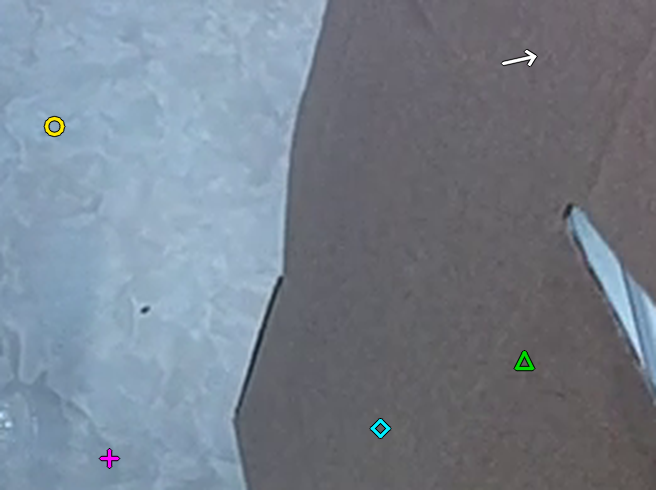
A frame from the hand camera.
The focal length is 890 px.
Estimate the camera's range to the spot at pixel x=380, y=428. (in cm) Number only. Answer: 16.8
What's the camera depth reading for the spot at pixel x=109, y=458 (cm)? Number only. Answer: 30.1
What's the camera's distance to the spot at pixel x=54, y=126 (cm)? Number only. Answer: 40.0
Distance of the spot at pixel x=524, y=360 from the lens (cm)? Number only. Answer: 12.0
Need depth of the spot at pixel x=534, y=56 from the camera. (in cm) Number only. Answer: 11.7
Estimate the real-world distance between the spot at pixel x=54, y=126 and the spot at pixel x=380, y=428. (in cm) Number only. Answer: 28.6
